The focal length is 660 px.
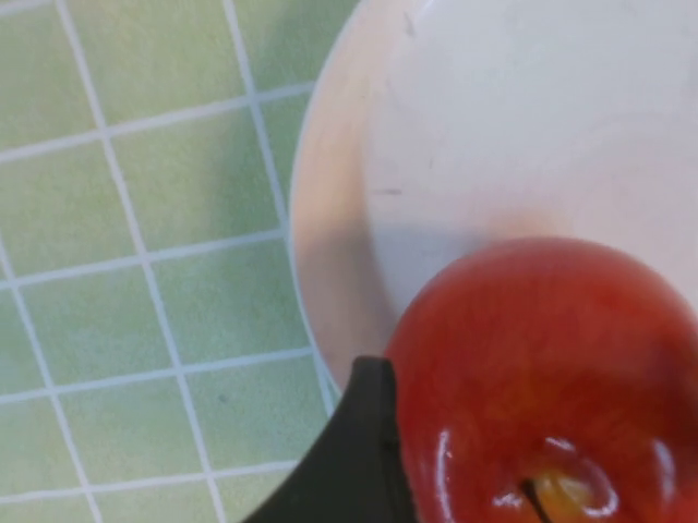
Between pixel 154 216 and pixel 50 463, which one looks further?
pixel 50 463

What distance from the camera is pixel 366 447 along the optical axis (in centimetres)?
8.0

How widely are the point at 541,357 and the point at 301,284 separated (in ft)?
0.266

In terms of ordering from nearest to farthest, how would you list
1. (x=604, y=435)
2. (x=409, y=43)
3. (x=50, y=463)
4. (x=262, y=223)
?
(x=604, y=435) → (x=409, y=43) → (x=262, y=223) → (x=50, y=463)

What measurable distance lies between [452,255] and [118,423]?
0.430 feet

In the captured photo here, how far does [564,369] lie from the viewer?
125 millimetres

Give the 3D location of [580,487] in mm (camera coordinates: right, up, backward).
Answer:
(44, -41, -125)

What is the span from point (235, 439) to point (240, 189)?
87 mm

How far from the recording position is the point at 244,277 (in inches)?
8.27

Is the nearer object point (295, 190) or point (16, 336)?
point (295, 190)

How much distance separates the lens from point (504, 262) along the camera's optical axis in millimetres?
140

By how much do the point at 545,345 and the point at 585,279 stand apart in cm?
1.7

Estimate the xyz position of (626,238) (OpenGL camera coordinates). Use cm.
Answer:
(7.9, 0.9, -18.7)

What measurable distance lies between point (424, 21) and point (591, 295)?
0.089 metres

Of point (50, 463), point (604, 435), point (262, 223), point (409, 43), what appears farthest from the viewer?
point (50, 463)

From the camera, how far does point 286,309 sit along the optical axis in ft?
0.692

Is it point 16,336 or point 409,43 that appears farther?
point 16,336

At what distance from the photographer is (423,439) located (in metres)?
0.130

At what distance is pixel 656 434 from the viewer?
121mm

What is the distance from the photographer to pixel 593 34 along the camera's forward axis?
0.567 feet

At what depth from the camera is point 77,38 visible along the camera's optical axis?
0.648ft

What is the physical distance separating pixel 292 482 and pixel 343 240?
0.124 meters

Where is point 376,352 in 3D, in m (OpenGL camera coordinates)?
(0.010, -0.025, -0.199)
